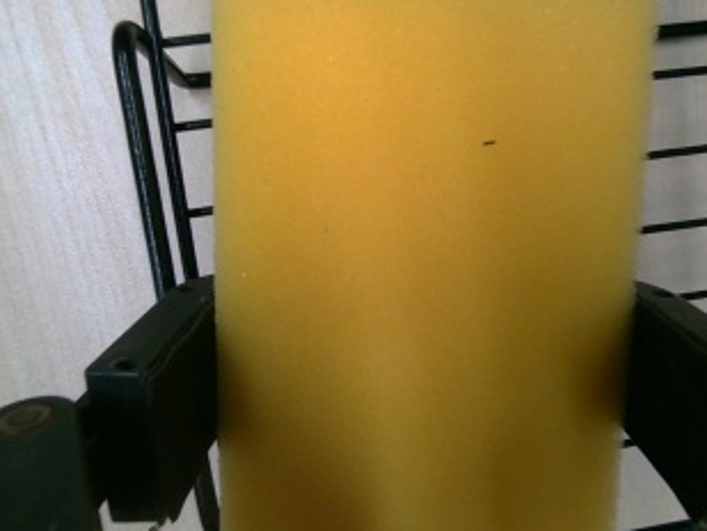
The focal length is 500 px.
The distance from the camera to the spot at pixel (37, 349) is 0.14 metres.
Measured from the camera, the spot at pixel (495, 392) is 0.07 metres away.
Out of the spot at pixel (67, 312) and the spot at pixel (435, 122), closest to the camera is the spot at pixel (435, 122).
